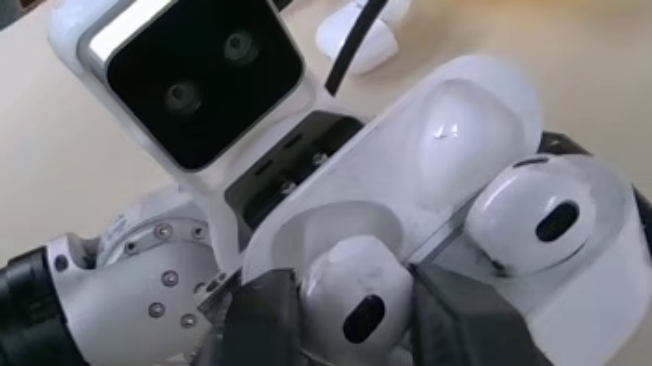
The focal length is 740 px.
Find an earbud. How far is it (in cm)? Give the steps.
Position in the image: (532, 220)
Edges: (490, 260), (577, 173)
Apparent size = sqrt((577 - 490)^2 + (260 - 173)^2) = 123 px
Real size: about 1.8 cm
Depth = focal length * real size / apparent size = 740 * 1.8 / 123 = 10.8 cm
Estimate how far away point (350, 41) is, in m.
0.250
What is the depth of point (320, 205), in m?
0.118
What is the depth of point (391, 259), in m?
0.109
